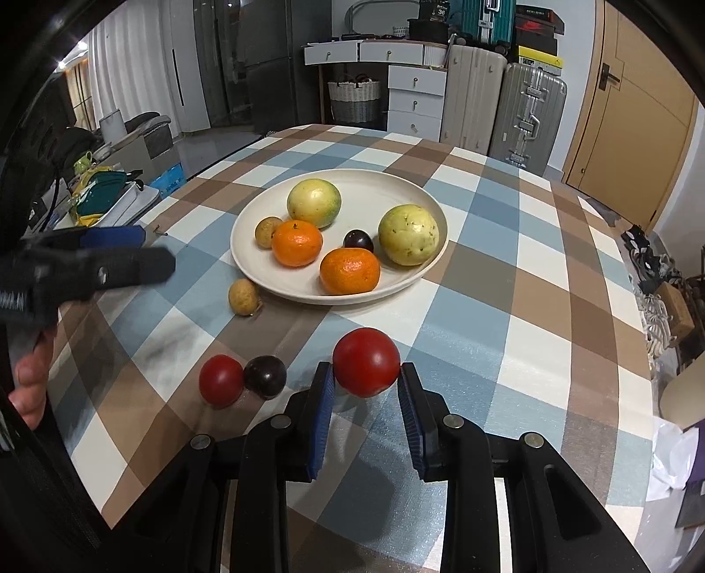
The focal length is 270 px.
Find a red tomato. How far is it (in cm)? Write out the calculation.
Position in the image: (365, 362)
Opposite edges: (347, 332), (382, 391)
Span in the image = sqrt((382 - 347)^2 + (391 - 332)^2) = 69 px
Actual span: about 3.1 cm
Depth = focal length * actual span / span in the image = 270 * 3.1 / 69 = 12.1 cm
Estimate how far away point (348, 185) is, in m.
0.29
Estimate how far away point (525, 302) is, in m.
0.21
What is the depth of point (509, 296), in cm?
21.3
